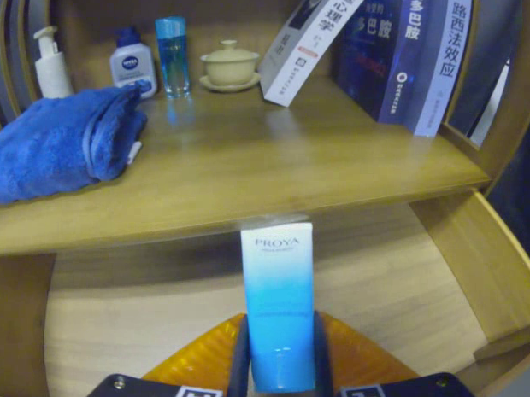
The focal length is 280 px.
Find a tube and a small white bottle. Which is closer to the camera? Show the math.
Tube: pixel (278, 304), depth ≈ 13.5 cm
Small white bottle: pixel (132, 65), depth ≈ 28.8 cm
Depths: 13.5 < 28.8
Closer to the camera: tube
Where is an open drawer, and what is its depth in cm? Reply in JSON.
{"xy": [141, 304], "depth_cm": 24.8}
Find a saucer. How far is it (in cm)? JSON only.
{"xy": [232, 88], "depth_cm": 33.4}
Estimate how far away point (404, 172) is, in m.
0.235
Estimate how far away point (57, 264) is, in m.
0.264
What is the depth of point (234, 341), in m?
0.112
